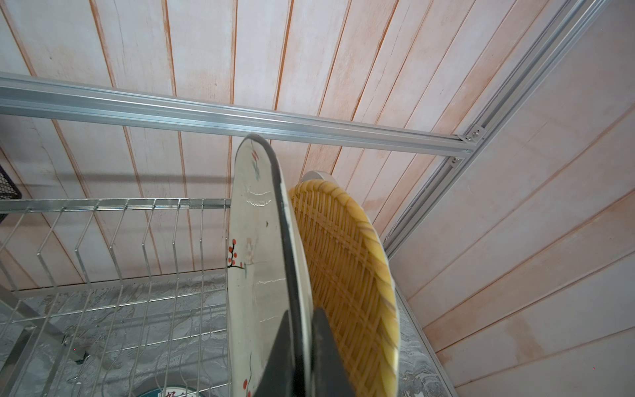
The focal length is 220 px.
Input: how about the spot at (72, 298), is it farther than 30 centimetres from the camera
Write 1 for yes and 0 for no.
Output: 1
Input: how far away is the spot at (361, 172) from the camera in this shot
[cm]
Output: about 49.1 centimetres
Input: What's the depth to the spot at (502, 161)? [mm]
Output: about 445 millimetres
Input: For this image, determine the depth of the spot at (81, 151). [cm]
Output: about 31.6 centimetres
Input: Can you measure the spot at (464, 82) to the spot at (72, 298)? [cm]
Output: about 83.0 centimetres
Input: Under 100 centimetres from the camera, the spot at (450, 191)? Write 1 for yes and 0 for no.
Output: 1
